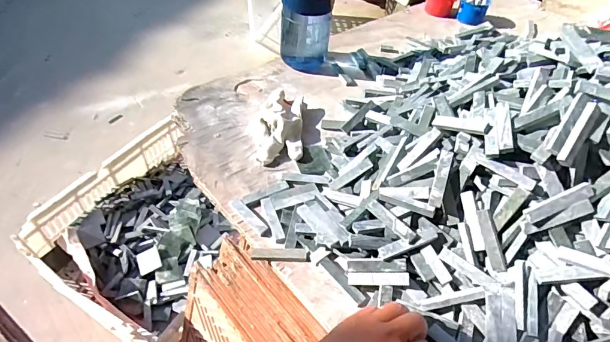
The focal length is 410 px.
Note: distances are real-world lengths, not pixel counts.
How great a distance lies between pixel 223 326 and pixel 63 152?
590 mm

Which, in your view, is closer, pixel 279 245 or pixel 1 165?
pixel 279 245

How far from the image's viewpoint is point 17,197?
0.841m

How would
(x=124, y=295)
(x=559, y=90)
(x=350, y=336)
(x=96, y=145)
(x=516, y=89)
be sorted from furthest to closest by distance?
(x=96, y=145)
(x=124, y=295)
(x=516, y=89)
(x=559, y=90)
(x=350, y=336)

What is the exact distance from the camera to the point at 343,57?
730 millimetres

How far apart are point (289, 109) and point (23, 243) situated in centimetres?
52.0

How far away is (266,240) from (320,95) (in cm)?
28.1

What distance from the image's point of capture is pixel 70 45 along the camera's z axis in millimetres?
1047

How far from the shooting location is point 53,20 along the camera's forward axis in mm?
1014

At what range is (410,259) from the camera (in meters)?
0.438

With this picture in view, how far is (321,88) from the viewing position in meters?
0.674

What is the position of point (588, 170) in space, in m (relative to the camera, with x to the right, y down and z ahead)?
(0.269, 0.000, 0.388)

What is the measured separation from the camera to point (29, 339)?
45.8 centimetres

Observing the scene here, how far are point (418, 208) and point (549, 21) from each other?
0.709 m

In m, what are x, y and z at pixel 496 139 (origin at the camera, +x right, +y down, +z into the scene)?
(0.191, -0.031, 0.408)

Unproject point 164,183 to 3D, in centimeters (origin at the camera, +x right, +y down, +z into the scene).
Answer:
(-32.3, 2.8, 94.1)

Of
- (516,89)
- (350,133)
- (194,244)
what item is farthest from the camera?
(194,244)

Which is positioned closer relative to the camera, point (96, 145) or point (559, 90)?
point (559, 90)

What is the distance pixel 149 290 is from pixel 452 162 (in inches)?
24.99

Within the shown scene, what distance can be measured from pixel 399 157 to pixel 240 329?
1.088 ft

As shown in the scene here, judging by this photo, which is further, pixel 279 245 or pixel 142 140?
pixel 142 140

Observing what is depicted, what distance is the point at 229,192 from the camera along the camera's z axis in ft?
1.657

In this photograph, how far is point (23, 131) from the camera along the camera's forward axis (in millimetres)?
895
